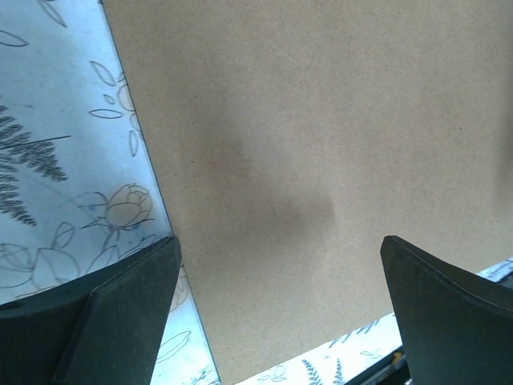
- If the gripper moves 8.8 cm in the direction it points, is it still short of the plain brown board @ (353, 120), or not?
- No.
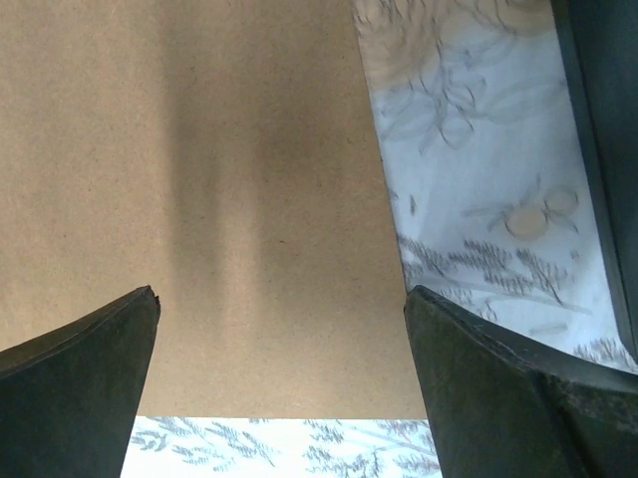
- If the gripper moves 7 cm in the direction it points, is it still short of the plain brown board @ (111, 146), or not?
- No.
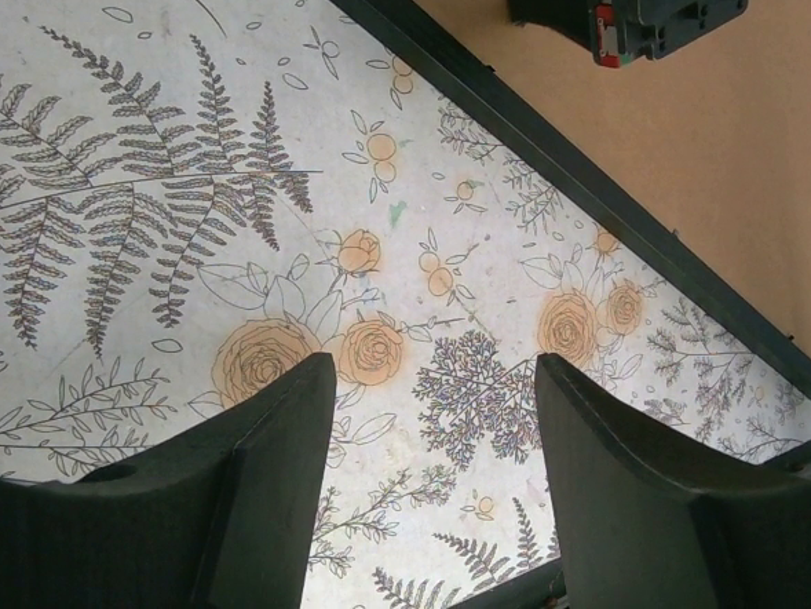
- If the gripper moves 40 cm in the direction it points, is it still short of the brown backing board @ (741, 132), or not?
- No.
